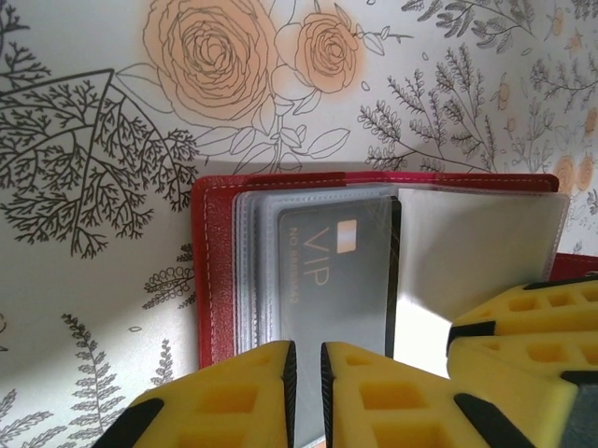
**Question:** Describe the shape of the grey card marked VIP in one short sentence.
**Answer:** The card is rectangular with rounded corners.

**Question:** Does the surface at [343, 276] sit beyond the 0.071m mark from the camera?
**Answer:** Yes

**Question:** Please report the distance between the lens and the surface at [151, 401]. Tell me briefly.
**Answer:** The distance from the camera to the surface at [151, 401] is 0.063m.

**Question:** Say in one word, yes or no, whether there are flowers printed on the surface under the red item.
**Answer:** Yes

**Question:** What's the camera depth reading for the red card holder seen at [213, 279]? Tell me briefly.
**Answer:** From the lens, the red card holder seen at [213, 279] is about 0.109m away.

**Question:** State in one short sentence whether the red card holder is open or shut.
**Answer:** The red card holder is open.

